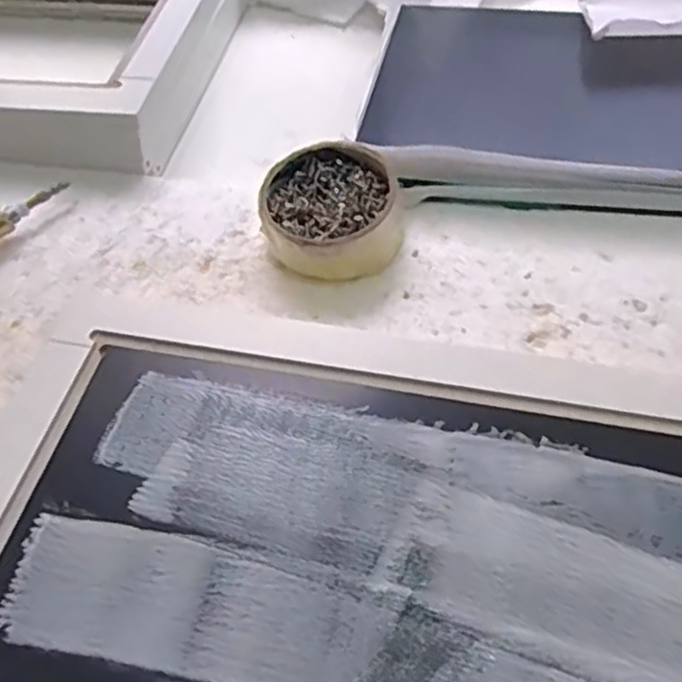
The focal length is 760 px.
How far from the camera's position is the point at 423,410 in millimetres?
391

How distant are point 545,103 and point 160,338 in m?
0.708

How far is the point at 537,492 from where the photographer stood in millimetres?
357

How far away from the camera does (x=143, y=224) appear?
501 millimetres

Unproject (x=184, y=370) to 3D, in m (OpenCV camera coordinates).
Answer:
(-0.087, 0.016, 0.420)

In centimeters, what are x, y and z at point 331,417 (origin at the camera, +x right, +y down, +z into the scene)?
(-0.5, 4.0, 39.6)

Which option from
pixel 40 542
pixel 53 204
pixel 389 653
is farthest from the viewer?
pixel 53 204

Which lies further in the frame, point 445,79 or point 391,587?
point 445,79

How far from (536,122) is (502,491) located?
2.422 ft

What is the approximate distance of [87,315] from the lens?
1.477ft

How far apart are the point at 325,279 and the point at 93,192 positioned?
18.8cm

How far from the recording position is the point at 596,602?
0.326 metres

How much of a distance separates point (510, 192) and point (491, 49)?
509 millimetres

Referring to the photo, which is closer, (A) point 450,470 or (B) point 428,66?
(A) point 450,470

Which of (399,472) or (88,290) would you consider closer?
(399,472)

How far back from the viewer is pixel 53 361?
1.412ft

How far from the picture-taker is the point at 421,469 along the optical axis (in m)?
0.367

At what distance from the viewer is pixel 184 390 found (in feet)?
1.348

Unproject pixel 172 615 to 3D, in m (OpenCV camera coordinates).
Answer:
(-0.075, 0.122, 0.333)

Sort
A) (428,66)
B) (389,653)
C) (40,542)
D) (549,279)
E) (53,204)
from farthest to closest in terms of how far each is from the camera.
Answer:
(428,66) > (53,204) > (549,279) > (40,542) > (389,653)

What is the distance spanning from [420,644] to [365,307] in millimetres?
198

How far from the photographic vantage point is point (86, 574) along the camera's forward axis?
1.149 ft

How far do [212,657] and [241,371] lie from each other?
0.151 metres
